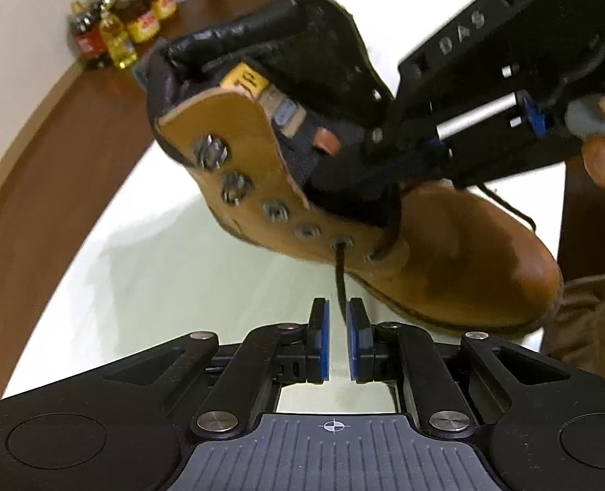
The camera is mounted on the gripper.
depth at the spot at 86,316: 30 centimetres
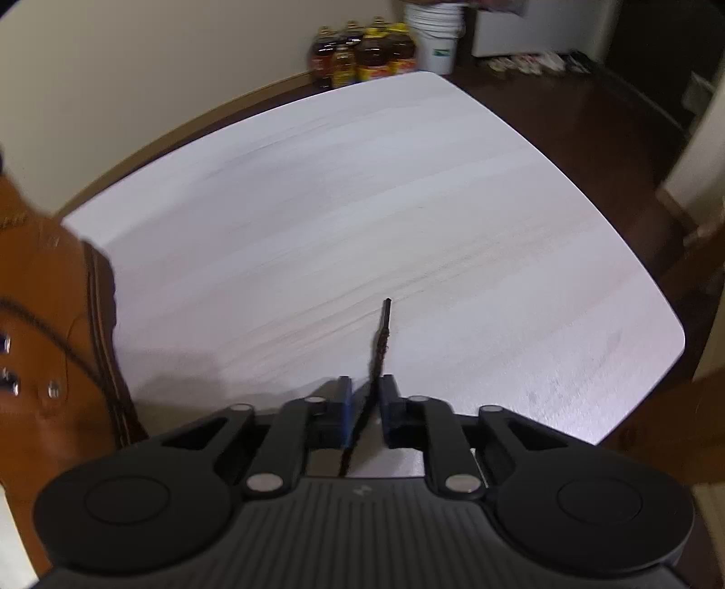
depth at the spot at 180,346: 16 centimetres
